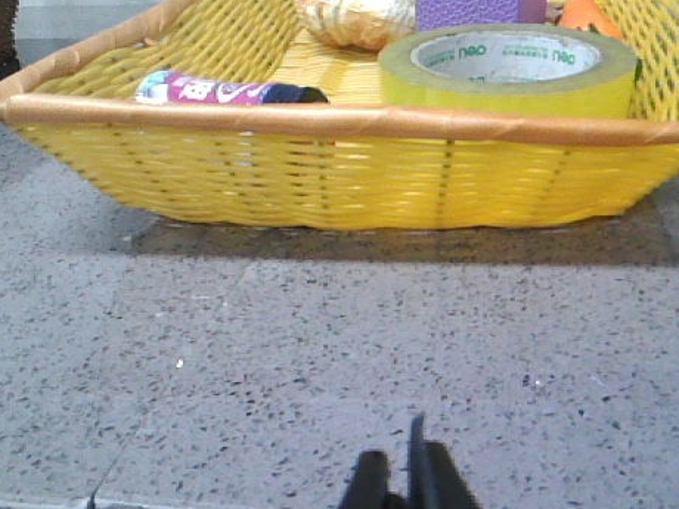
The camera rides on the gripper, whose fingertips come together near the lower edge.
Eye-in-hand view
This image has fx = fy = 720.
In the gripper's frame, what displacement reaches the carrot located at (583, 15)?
right: 10.3 cm, up: 7.9 cm, forward: 34.6 cm
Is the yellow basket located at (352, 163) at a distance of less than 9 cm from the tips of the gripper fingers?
nope
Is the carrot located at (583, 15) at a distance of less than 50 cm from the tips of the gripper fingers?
yep
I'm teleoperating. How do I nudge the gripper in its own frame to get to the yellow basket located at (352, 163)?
left: 1.9 cm, up: 2.6 cm, forward: 17.0 cm
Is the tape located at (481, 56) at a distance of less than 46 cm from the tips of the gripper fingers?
yep
